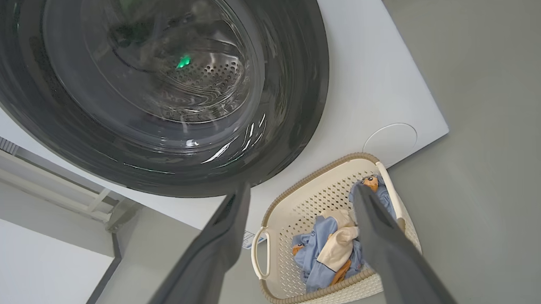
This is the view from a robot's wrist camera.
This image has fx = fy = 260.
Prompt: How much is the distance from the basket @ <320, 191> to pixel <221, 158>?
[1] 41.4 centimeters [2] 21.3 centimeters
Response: [2] 21.3 centimeters

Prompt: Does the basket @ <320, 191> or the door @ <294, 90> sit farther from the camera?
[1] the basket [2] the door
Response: [1] the basket

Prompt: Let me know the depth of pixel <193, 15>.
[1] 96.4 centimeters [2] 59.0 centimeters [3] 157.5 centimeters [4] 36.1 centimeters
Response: [4] 36.1 centimeters

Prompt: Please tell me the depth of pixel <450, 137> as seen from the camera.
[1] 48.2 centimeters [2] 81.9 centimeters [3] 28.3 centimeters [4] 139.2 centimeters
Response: [1] 48.2 centimeters

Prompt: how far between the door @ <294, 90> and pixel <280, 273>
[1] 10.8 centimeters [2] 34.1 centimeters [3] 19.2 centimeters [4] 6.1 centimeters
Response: [2] 34.1 centimeters

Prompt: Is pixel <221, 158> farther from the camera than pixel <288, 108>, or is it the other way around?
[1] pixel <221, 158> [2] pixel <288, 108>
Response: [1] pixel <221, 158>

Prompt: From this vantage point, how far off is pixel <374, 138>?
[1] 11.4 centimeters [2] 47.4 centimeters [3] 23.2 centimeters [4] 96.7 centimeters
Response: [2] 47.4 centimeters

